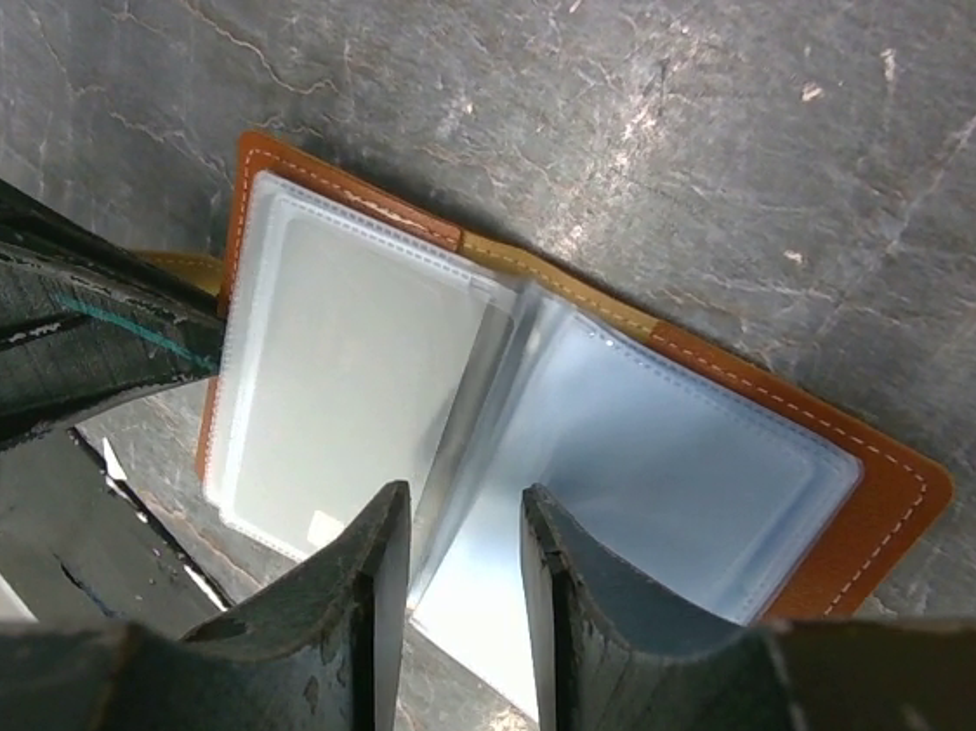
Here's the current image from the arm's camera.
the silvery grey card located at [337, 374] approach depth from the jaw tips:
32mm.
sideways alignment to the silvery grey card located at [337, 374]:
Left 30mm.
